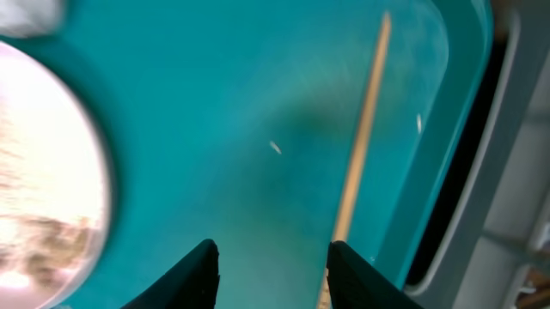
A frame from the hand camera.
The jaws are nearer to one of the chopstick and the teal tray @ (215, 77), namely the chopstick.
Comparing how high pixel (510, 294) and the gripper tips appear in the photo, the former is lower.
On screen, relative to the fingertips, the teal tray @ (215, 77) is higher.
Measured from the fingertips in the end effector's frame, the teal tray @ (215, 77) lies 1.5 inches to the left, 1.6 inches up and 4.3 inches forward.
